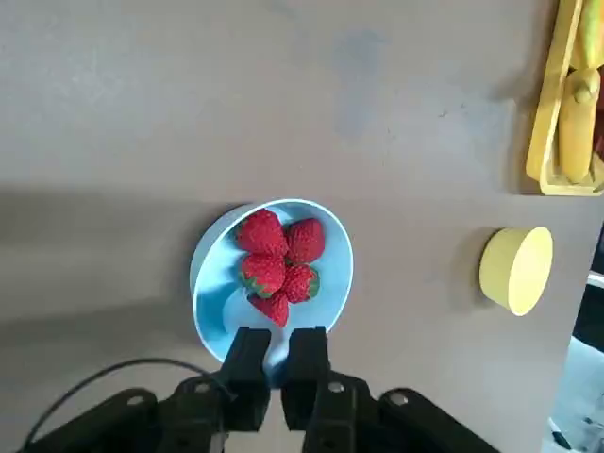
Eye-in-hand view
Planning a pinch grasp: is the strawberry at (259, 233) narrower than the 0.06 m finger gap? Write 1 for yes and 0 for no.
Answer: 1
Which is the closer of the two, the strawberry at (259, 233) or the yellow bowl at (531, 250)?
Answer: In this photo, of the strawberry at (259, 233) and the yellow bowl at (531, 250), the one closer to the camera is the strawberry.
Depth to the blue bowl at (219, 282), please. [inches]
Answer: Along the camera's viewing axis, the blue bowl at (219, 282) is 9.8 in out.
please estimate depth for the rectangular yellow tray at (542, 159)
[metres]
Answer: The distance between the lens and the rectangular yellow tray at (542, 159) is 0.462 m.
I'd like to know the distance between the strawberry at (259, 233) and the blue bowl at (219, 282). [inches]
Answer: A straight line from the strawberry at (259, 233) to the blue bowl at (219, 282) would be 1.8 in long.
